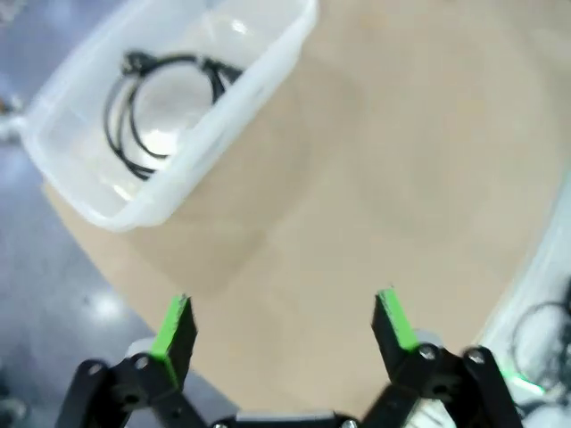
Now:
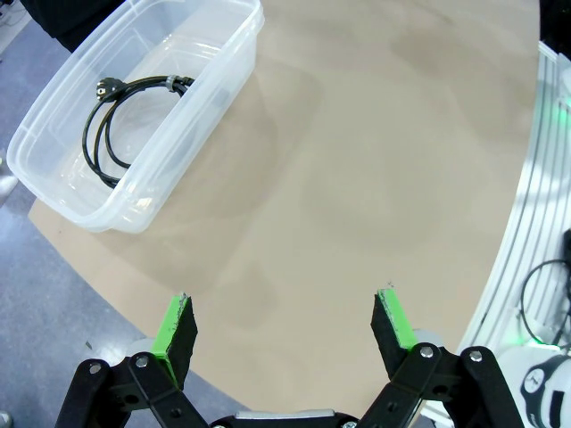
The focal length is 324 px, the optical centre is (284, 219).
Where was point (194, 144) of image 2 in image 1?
[223, 141]
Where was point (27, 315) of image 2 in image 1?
[25, 261]
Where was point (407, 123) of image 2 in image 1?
[443, 151]
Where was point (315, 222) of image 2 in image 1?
[335, 241]
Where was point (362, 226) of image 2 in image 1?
[381, 252]
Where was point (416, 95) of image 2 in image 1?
[457, 122]
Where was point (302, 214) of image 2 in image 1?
[323, 231]
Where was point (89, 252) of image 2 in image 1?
[101, 236]
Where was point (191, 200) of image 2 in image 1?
[212, 198]
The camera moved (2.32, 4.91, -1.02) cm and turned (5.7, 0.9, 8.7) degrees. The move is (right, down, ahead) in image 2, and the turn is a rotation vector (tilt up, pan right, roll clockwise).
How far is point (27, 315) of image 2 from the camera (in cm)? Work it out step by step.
Match in image 1: (25, 261)
Lens distortion: too large to triangulate
Depth by eye ≈ 120.7 cm
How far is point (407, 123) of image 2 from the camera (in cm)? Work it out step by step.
Match in image 1: (443, 151)
Lens distortion: too large to triangulate
Depth by eye ≈ 40.4 cm
